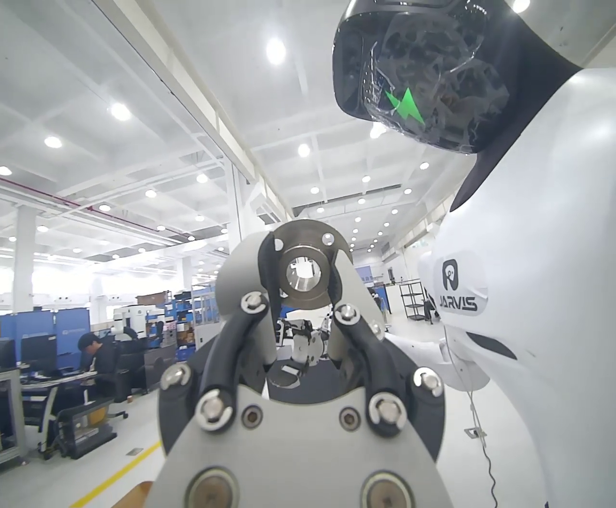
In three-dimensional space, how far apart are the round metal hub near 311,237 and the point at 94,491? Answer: 2.73 metres.
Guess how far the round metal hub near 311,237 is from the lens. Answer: 0.13 metres.
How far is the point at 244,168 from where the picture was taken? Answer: 4.42 metres.
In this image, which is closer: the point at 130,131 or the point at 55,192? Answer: The point at 130,131.
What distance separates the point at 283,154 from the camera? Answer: 4.88 metres.
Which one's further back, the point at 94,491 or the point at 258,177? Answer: The point at 258,177.
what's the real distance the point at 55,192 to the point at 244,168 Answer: 3.82 metres.
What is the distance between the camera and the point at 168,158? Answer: 4.01 metres.
